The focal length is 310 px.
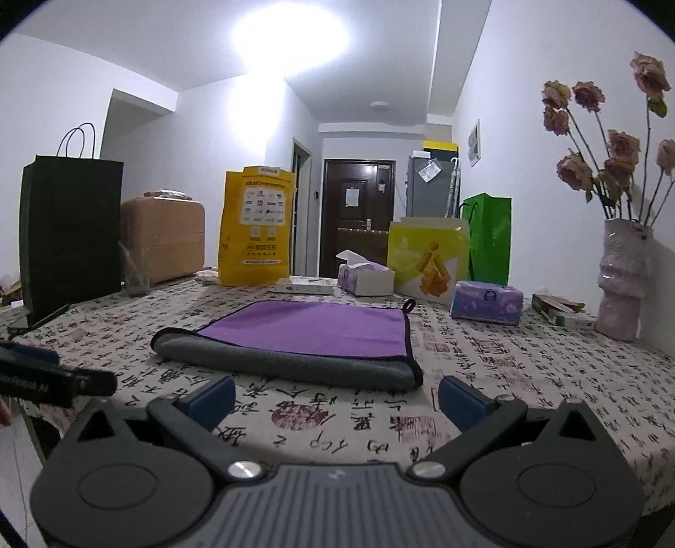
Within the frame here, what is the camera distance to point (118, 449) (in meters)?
0.052

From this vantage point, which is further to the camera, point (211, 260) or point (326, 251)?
point (326, 251)

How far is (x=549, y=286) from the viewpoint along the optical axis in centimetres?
101.3

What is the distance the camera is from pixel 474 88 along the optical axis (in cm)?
204.1

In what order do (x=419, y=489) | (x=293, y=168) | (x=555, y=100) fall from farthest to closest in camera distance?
(x=293, y=168), (x=555, y=100), (x=419, y=489)

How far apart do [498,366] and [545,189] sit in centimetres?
109.6

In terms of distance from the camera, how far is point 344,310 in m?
0.556

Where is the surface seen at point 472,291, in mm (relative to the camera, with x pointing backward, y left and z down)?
(-539, -243, -22)

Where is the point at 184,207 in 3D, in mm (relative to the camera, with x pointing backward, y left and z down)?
(-806, 451, -279)

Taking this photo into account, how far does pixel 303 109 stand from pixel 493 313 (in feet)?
14.046

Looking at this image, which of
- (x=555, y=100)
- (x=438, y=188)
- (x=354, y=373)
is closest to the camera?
(x=354, y=373)

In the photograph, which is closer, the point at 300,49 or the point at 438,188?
the point at 300,49

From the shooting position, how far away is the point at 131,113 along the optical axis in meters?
2.894

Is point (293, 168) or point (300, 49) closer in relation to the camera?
point (300, 49)

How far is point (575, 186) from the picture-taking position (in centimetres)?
41.6

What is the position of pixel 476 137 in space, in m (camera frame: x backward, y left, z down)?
(-2.122, -1.114, -1.356)

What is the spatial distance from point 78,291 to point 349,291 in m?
0.642

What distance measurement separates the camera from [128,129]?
3.009 m

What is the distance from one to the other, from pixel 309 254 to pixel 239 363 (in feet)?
15.155

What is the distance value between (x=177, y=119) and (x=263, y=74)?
117.0 cm

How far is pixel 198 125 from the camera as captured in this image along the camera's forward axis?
2.909 meters

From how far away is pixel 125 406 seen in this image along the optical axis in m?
0.215

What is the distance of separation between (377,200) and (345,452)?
510.8 cm
